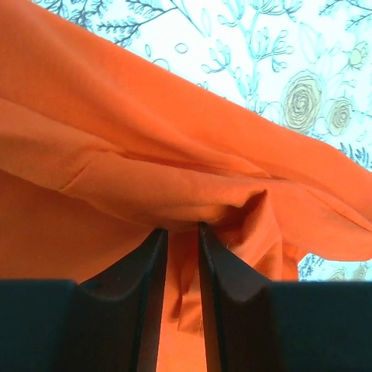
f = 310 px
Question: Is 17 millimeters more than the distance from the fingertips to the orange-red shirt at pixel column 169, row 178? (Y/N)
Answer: N

